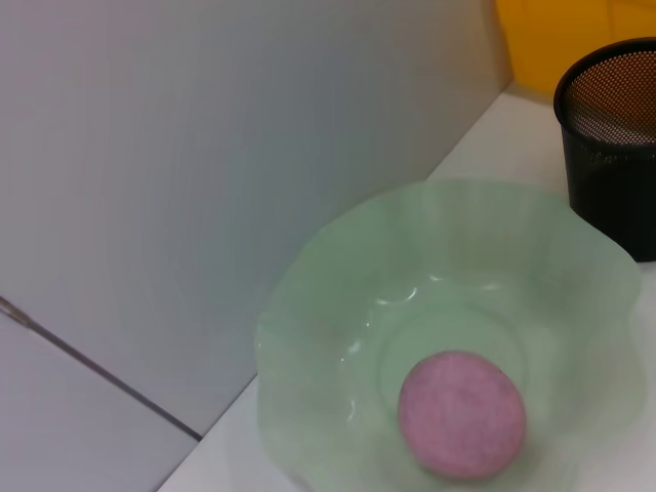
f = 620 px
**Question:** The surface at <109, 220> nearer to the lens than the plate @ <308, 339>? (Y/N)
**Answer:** Y

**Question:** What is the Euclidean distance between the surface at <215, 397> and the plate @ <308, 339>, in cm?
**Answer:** About 7.8 centimeters.

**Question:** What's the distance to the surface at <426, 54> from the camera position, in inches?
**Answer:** Depth: 16.8 inches.

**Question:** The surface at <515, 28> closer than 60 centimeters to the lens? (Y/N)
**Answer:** Y

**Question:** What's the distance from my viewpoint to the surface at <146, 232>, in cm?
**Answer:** 33.0 centimeters from the camera.

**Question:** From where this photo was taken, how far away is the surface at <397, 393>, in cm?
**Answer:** Depth: 38.6 centimeters.

